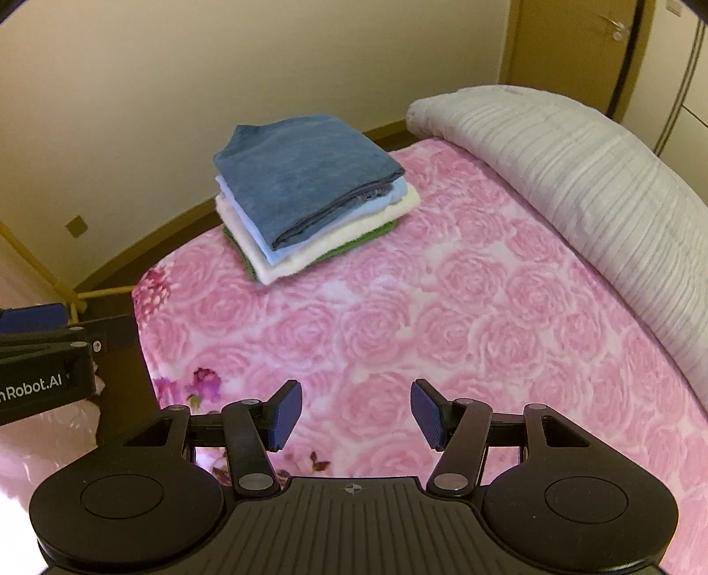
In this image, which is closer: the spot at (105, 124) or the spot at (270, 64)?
The spot at (105, 124).
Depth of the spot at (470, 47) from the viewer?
Approximately 57.5 inches.
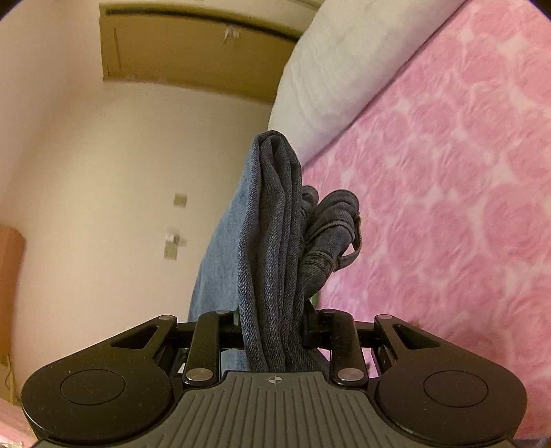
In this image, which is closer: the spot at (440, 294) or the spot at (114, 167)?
The spot at (440, 294).
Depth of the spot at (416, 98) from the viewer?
Approximately 19.1 inches.
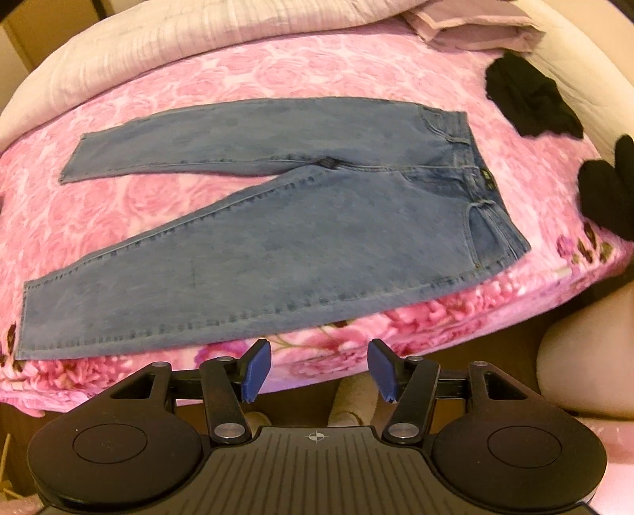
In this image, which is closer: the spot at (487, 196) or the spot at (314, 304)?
The spot at (314, 304).
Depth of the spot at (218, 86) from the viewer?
Approximately 22.6 inches.
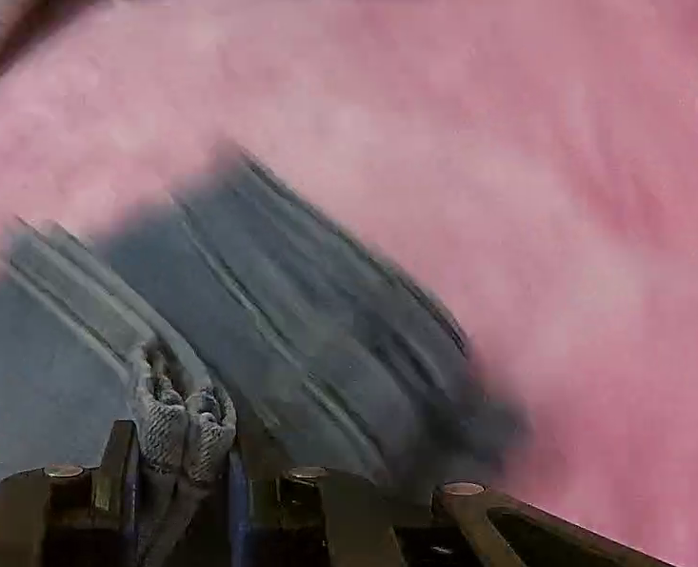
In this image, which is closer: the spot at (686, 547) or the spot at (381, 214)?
The spot at (686, 547).
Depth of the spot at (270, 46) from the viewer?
Approximately 18.6 inches.
